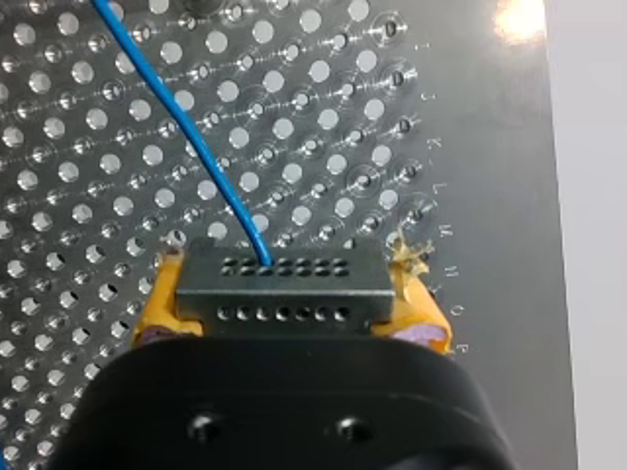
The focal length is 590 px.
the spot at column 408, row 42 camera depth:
276 millimeters
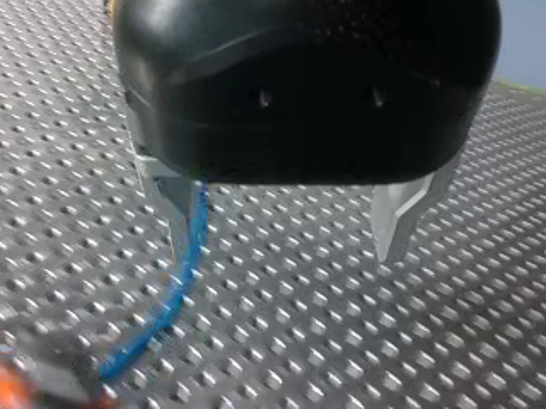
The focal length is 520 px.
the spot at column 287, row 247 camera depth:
321 millimeters
